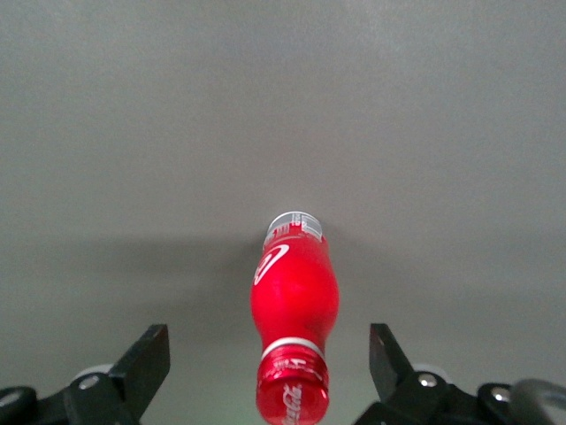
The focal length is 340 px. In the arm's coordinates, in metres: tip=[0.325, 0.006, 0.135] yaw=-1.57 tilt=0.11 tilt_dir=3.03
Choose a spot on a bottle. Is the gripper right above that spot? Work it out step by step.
Bottle: pixel (294, 320)
Spot straight below the gripper: (266, 321)
Offset right in the picture ≈ 0.013 m
Offset up in the picture ≈ 0.000 m
Picture right, in the arm's axes = (cos(yaw), sin(yaw)) = (cos(-1.57), sin(-1.57)) = (0.001, -1.000)
Picture up, in the arm's axes = (-sin(yaw), cos(yaw)) = (1.000, 0.001)
Move = offset right × picture right + offset up × picture up = 0.013 × (0.001, -1.000) + 0.000 × (1.000, 0.001) = (0.000, -0.013) m
Target = tip + move = (0.325, 0.006) + (0.000, -0.013) = (0.325, -0.007) m
Distance to move = √(0.000² + (-0.013)²) = 0.013 m
Lined up (within 0.02 m)? 0.013 < 0.02, so yes
